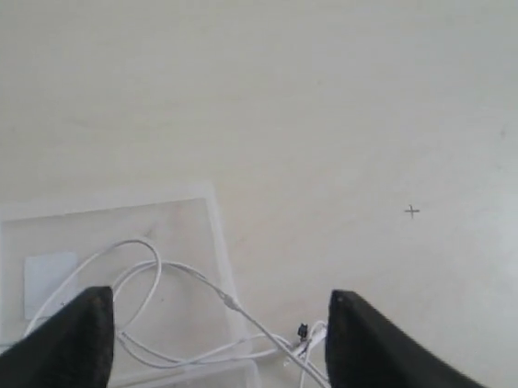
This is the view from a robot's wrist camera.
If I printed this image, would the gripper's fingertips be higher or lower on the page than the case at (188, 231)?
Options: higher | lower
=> lower
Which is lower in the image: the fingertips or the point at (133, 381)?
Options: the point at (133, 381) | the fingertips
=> the point at (133, 381)
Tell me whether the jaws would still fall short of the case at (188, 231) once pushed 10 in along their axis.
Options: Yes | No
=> No
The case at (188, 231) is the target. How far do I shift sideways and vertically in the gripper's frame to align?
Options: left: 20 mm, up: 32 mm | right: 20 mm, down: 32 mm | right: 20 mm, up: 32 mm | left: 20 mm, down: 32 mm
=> left: 20 mm, down: 32 mm
